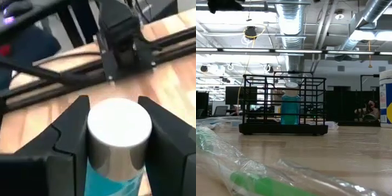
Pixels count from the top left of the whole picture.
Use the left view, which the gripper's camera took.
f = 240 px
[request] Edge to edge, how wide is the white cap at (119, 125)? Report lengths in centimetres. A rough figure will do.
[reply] 2cm
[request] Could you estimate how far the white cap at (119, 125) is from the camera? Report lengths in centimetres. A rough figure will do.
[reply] 8cm
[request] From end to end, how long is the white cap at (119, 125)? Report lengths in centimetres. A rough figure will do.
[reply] 3cm
